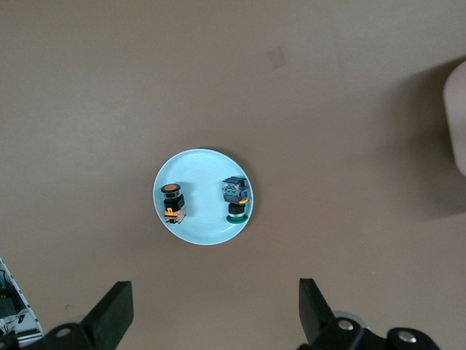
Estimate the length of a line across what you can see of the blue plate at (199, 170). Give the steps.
Actual span: about 18.3 cm
Edges: (203, 149), (203, 244)
Apparent span = 244 - 149 = 95 px
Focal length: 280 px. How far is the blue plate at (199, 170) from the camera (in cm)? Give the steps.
Depth = focal length * actual span / apparent span = 280 * 18.3 / 95 = 53.9 cm
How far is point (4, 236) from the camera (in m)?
0.61
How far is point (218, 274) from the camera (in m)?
0.58
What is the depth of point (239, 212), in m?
0.50
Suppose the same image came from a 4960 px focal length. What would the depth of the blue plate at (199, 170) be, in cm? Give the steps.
Depth = focal length * actual span / apparent span = 4960 * 18.3 / 95 = 955.5 cm
